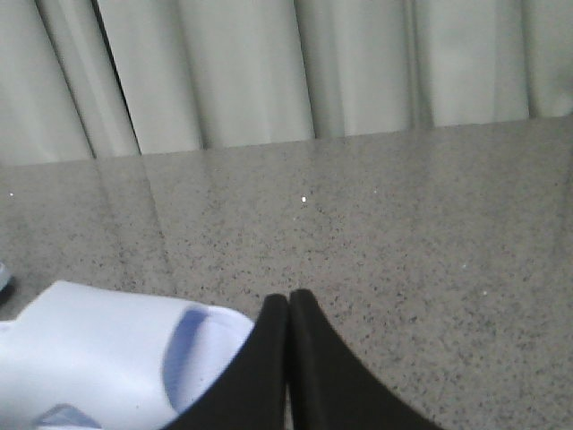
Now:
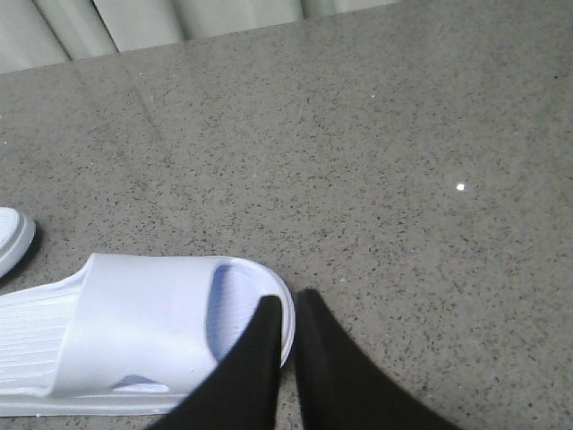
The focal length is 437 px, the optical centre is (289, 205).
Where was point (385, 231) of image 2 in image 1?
[382, 301]
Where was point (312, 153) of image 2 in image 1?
[310, 232]
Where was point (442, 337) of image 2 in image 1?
[445, 410]
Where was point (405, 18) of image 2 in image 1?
[407, 140]
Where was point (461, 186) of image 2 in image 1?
[464, 265]
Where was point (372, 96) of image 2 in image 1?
[375, 191]
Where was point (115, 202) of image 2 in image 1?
[100, 264]
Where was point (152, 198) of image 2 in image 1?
[139, 262]
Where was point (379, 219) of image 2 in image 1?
[376, 289]
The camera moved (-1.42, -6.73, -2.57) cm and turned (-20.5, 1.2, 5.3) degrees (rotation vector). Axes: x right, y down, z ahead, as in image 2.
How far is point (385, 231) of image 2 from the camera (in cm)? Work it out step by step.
Match in image 1: (382, 301)
Lens distortion: small
With the camera's turn undone = (382, 301) rotated by (20.5, -1.2, -5.3) degrees = (373, 134)
Parallax in y = 134 - 231 = -97 px
Pixels from centre = 134 - 205 = -71 px
Depth = (focal length * move down - pixels from centre * move ahead) / parallax = (437 * (-6.73) - (-71) * (-2.57)) / (-97) = (-2941.01 - 182.47) / (-97) = -3123.48 / (-97) = 32.2 cm
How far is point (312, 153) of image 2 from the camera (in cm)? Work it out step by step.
Match in image 1: (310, 232)
Lens distortion: small
With the camera's turn undone = (310, 232) rotated by (20.5, -1.2, -5.3) degrees = (296, 70)
Parallax in y = 70 - 153 = -83 px
Pixels from centre = 70 - 205 = -135 px
Depth = (focal length * move down - pixels from centre * move ahead) / parallax = (437 * (-6.73) - (-135) * (-2.57)) / (-83) = (-2941.01 - 346.95) / (-83) = -3287.96 / (-83) = 39.6 cm
